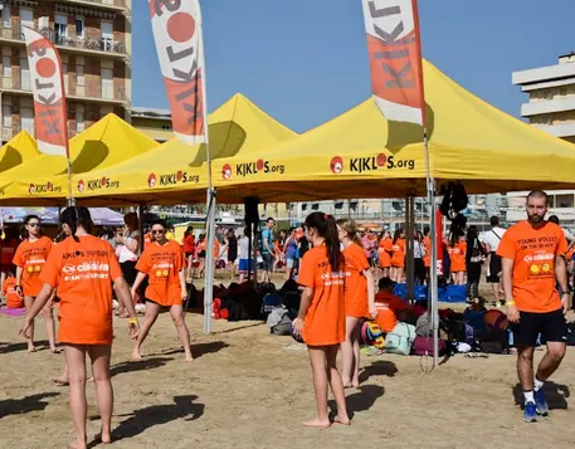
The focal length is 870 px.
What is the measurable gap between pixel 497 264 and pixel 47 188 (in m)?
9.07

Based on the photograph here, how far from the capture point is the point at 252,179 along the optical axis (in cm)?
1235

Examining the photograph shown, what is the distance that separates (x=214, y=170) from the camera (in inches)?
513

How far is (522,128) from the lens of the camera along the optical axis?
479 inches

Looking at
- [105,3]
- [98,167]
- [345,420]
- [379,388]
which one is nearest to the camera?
[345,420]

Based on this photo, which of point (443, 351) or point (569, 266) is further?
point (569, 266)

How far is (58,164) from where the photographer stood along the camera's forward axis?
19112 mm

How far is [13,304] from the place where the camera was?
1661cm

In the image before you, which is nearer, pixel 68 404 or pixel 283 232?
pixel 68 404

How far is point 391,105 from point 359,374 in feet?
9.94

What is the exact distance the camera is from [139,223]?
17520 millimetres

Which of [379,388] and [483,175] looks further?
[483,175]

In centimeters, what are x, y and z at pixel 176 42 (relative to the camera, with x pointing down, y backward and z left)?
(-265, -1270, 161)

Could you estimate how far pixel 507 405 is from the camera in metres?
7.81

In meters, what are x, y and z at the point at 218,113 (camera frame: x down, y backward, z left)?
(-1.97, -15.60, 1.24)

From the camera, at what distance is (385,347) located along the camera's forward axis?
1084 cm

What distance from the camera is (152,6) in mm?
12720

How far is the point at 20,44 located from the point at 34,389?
4840 centimetres

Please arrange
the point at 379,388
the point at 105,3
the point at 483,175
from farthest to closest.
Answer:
the point at 105,3 > the point at 483,175 > the point at 379,388

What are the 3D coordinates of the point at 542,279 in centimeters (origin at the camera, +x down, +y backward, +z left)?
(44, -705, -204)

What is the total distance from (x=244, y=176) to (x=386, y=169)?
2661 mm

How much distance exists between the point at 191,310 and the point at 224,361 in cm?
653

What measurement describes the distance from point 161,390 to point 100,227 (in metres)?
24.9
